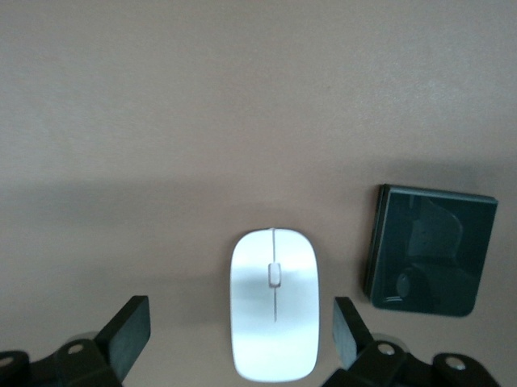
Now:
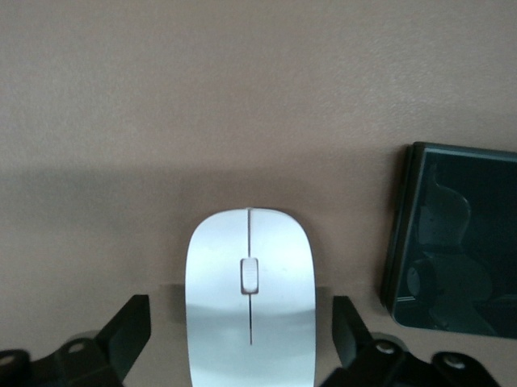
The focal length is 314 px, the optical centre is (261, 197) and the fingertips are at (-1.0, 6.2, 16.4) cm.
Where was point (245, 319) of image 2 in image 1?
[272, 304]
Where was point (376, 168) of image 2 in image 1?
[358, 200]
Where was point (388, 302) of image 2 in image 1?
[368, 293]
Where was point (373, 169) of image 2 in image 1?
[356, 201]
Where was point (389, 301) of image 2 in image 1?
[369, 292]
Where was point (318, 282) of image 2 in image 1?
[320, 279]
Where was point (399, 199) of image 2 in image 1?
[375, 222]
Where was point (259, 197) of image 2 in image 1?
[279, 220]
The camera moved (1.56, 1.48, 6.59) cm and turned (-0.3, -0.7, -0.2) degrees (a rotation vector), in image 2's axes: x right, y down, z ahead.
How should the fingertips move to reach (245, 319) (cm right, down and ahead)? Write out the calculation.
Match in image 1: (272, 304)
Lens distortion: small
Without the rotation = (272, 304) rotated by (0.3, 0.7, 0.2) degrees = (275, 302)
Parallax in x = 275 - 245 = 30 px
Pixels from centre = 275 - 261 = 14 px
Depth = (focal length × move right - pixels from centre × move ahead) / parallax = (314 × 1.56 - 14 × 6.59) / 30 = (489.84 - 92.26) / 30 = 397.58 / 30 = 13.3 cm
Right of the camera = (x - centre x) × depth / focal length = (245 - 261) × 13.3 / 314 = -0.7 cm
Down from the camera = (y - centre y) × depth / focal length = (319 - 197) × 13.3 / 314 = 5.2 cm
From the fingertips = (right, down, depth) - fingertips = (-0.7, 5.2, 13.3) - (-1.0, 6.2, 16.4) = (0.3, -1.0, -3.1) cm
Between the fingers? maybe
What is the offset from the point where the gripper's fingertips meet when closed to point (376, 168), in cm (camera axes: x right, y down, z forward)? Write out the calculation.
Match in image 1: (358, 200)
Lens distortion: small
Without the rotation = (358, 200) rotated by (0.3, 0.7, 0.2) degrees = (362, 199)
Parallax in y = 199 - 168 = 31 px
Pixels from centre = 199 - 197 = 2 px
Depth = (focal length × move down - pixels from centre × move ahead) / parallax = (314 × 1.48 - 2 × 6.59) / 31 = (464.72 - 13.18) / 31 = 451.54 / 31 = 14.6 cm
Right of the camera = (x - centre x) × depth / focal length = (376 - 261) × 14.6 / 314 = 5.3 cm
Down from the camera = (y - centre y) × depth / focal length = (168 - 197) × 14.6 / 314 = -1.3 cm
From the fingertips = (right, down, depth) - fingertips = (5.3, -1.3, 14.6) - (-1.0, 6.2, 16.4) = (6.3, -7.5, -1.8) cm
Between the fingers? no
